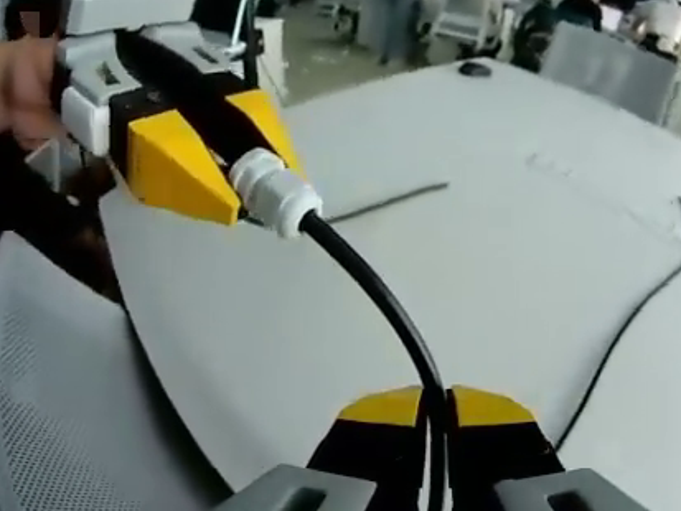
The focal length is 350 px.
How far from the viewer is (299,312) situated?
322mm

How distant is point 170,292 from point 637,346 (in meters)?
0.48

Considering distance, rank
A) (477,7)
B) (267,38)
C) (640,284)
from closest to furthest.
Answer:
(640,284), (267,38), (477,7)

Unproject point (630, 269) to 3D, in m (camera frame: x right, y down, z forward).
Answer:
(0.342, 0.027, 0.313)

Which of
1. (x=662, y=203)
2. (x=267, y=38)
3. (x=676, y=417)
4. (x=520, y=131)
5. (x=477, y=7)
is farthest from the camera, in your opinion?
(x=477, y=7)

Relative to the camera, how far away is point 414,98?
0.68 m

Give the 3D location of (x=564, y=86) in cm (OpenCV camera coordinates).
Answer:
(66.7, -51.9, 81.4)

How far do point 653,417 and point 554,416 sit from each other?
10.5 cm

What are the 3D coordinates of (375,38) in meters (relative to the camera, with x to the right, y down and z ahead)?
(0.262, -2.286, 3.194)

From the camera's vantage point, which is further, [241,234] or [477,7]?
[477,7]

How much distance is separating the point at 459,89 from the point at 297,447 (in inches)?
31.28

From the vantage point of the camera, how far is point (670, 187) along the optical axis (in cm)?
42.8

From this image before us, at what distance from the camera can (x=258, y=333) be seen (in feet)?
1.01

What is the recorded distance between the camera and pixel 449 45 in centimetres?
261.8

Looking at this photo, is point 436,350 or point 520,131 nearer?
point 436,350

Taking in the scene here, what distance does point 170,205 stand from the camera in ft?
0.38

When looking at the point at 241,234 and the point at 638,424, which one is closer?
the point at 638,424

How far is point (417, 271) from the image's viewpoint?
346 millimetres

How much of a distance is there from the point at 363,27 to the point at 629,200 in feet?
12.60

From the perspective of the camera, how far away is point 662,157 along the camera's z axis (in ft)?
1.68

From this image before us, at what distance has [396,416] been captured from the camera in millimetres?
84

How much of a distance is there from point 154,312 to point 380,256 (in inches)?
9.84

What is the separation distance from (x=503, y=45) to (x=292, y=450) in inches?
128.81
